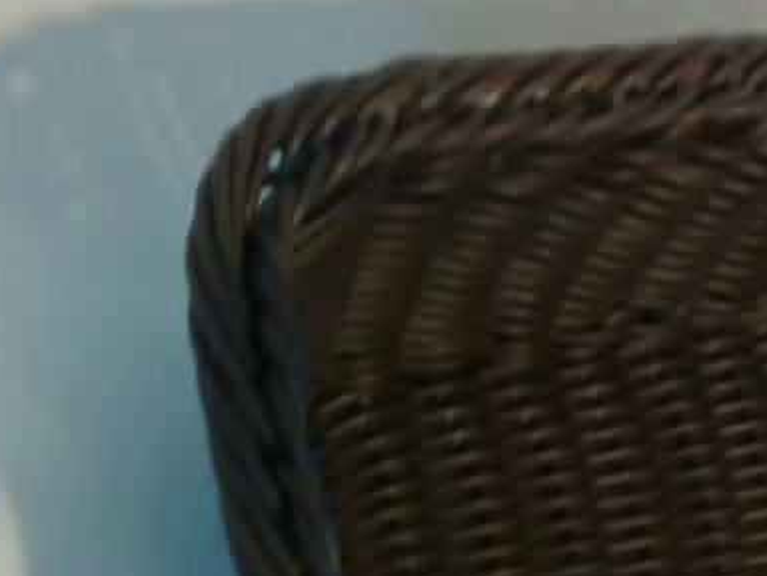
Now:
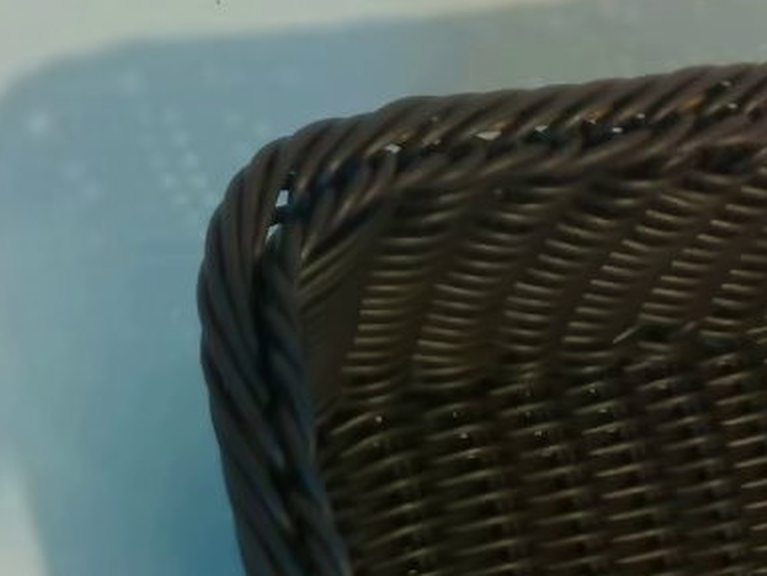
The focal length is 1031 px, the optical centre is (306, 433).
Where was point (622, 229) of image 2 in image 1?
[617, 204]
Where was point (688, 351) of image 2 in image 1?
[679, 335]
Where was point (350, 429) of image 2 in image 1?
[337, 408]
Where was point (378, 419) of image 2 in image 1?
[365, 399]
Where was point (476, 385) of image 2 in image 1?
[464, 366]
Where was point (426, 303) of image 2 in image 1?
[418, 277]
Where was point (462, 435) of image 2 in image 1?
[449, 418]
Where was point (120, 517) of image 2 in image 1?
[97, 495]
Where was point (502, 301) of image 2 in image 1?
[493, 277]
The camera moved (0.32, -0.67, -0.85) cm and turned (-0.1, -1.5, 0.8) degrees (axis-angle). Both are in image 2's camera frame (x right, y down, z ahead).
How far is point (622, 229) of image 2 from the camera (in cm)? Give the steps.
Match in image 1: (617, 204)
Lens distortion: small
Corrected for the turn = (617, 204) rotated by (0.1, 1.5, -0.8) degrees = (644, 196)
Parallax in y = 196 − 229 = -33 px
Pixels from centre = 196 − 433 = -237 px
Depth = (focal length × move down − pixels from centre × move ahead) ÷ parallax = (1031 × (-0.67) − (-237) × (-0.85)) ÷ (-33) = (-690.77 − 201.45) ÷ (-33) = -892.22 ÷ (-33) = 27.0 cm
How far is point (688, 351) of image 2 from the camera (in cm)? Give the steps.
Match in image 1: (679, 335)
Lens distortion: small
Corrected for the turn = (679, 335) rotated by (0.1, 1.5, -0.8) degrees = (708, 327)
Parallax in y = 327 − 351 = -24 px
Pixels from centre = 327 − 433 = -106 px
Depth = (focal length × move down − pixels from centre × move ahead) ÷ parallax = (1031 × (-0.67) − (-106) × (-0.85)) ÷ (-24) = (-690.77 − 90.1) ÷ (-24) = -780.87 ÷ (-24) = 32.5 cm
